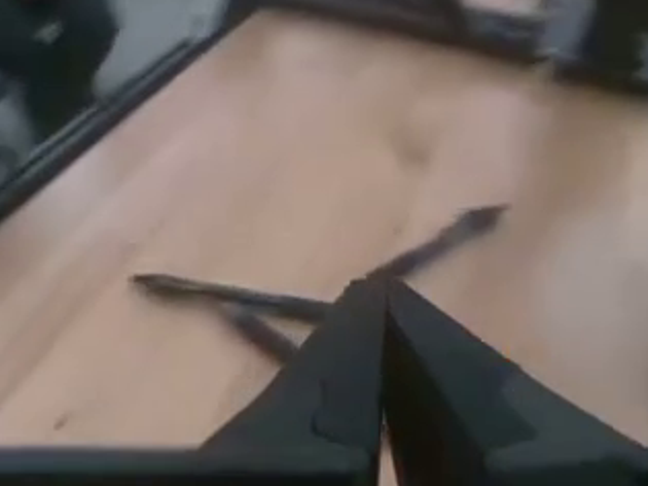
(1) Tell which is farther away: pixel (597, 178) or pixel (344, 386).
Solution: Pixel (597, 178)
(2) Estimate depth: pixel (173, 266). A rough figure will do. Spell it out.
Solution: Three hundred ninety-nine millimetres
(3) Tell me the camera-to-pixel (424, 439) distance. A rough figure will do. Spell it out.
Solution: Eighty-two millimetres
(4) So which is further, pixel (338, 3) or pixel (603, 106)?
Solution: Pixel (338, 3)
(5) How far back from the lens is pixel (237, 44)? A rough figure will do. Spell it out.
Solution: Six hundred twenty-seven millimetres
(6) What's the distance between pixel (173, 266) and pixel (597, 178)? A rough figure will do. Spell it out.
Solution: Three hundred nineteen millimetres
